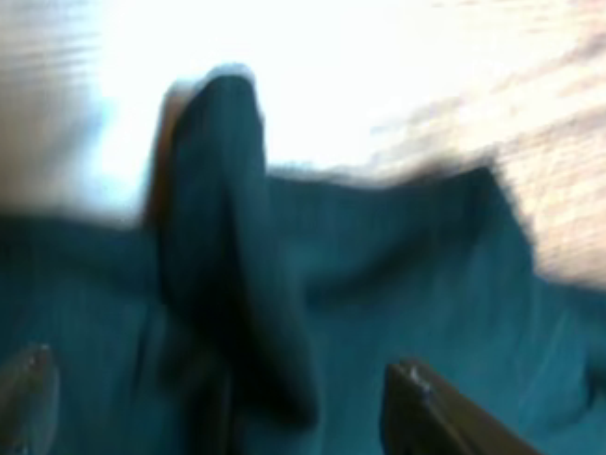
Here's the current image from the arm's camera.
[request] How far in front of the tool tip does the cloth located at <227, 318> sit along the gripper's axis, ignoring sideways offset, in cm?
[reply] About 8.4 cm
[request] What lateral offset separates the cloth located at <227, 318> from the gripper's fingertips, in cm?
[reply] Right 0.2 cm
